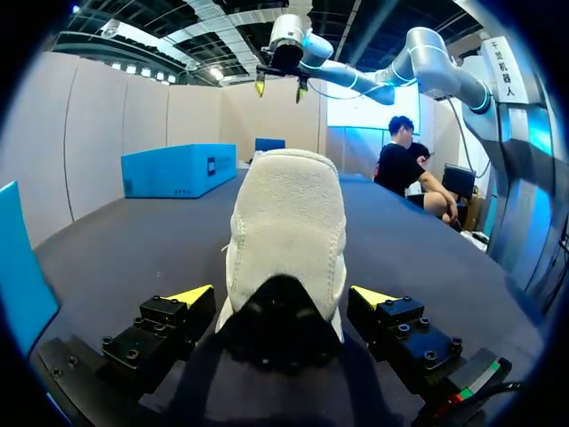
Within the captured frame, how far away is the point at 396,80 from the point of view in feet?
1.57

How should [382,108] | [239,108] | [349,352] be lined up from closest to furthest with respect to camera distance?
[349,352]
[382,108]
[239,108]

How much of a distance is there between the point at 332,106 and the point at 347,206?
1.91 meters

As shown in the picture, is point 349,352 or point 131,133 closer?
point 349,352

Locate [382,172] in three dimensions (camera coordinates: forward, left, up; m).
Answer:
(1.238, -0.748, 0.343)

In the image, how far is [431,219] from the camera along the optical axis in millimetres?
369

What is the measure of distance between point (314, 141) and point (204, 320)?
7.779 ft

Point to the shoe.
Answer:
(289, 223)

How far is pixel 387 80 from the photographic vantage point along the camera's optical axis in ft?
1.71

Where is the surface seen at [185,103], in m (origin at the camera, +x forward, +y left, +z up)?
(2.010, 1.357, 1.593)

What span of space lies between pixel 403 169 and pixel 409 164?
0.06 m

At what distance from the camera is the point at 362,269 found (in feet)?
0.66

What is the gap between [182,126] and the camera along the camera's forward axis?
211.9cm

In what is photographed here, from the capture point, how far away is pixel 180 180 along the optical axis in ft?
1.41

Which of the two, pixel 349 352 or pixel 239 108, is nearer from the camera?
pixel 349 352

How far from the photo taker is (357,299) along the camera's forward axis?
0.09m

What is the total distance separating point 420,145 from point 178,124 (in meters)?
2.90

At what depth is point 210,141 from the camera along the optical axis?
2476 millimetres
